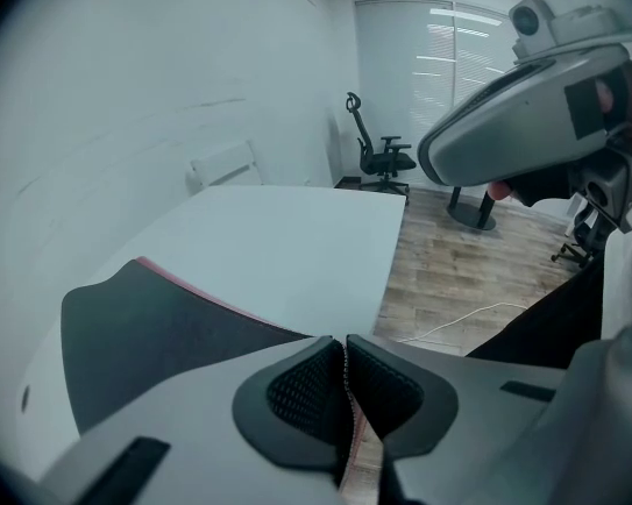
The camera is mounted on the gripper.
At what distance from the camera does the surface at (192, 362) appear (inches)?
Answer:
4.9 in
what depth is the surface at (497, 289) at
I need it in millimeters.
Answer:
825 mm
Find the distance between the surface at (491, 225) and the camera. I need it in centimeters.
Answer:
131.7 cm
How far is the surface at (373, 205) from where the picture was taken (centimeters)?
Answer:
28.1 cm
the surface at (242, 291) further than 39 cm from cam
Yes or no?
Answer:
no
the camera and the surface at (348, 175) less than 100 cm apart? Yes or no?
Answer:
no
